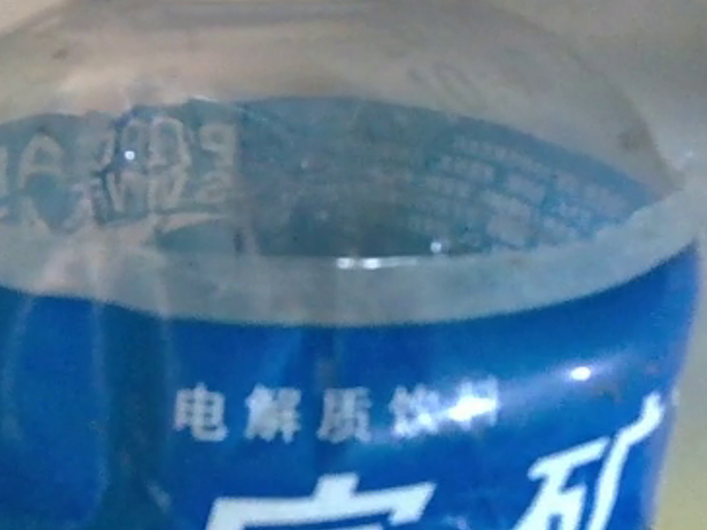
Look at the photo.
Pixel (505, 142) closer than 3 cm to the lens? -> no
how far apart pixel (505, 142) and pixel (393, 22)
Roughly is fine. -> 2 cm
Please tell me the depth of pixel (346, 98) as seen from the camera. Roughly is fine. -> 8 cm
